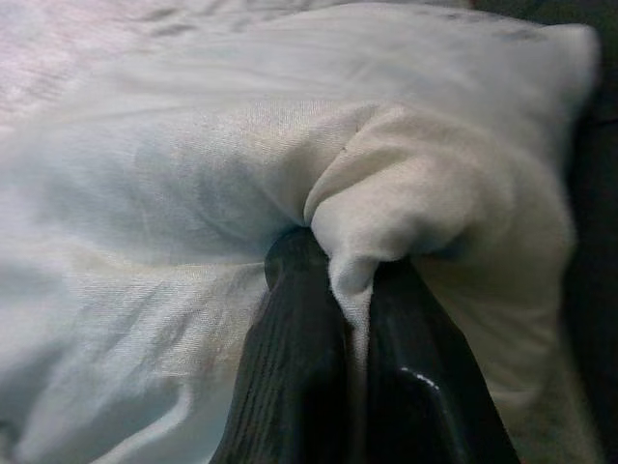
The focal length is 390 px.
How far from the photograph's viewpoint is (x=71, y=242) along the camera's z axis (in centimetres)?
10.9

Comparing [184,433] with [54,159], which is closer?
[184,433]

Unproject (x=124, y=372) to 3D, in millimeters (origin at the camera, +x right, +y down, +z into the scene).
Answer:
(-42, 33, 89)

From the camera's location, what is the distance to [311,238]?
0.078 meters

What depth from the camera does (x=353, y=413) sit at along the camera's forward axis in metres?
0.063

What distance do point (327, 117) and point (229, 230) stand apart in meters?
0.036

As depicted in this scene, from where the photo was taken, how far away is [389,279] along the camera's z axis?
2.66 inches

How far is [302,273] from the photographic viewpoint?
70 millimetres

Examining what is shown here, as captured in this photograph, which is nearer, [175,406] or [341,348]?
[341,348]

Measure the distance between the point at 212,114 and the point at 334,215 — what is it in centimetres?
4.1

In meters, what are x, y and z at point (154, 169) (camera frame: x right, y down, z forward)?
(-0.038, -0.014, 0.097)

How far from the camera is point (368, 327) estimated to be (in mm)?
65

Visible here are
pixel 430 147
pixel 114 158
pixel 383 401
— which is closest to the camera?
pixel 383 401

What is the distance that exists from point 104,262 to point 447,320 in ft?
0.279

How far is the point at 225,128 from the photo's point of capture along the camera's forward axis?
8.7 cm

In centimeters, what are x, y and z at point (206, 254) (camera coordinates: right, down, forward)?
(-2.7, 0.7, 10.3)

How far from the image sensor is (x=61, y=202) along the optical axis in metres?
0.112

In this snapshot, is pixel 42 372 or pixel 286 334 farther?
pixel 42 372

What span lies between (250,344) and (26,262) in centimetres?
8.2

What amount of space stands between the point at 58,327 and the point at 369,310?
3.10 inches

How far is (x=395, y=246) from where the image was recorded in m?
0.068

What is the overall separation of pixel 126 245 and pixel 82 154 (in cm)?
2.9

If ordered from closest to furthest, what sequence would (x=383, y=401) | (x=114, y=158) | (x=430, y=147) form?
1. (x=383, y=401)
2. (x=430, y=147)
3. (x=114, y=158)
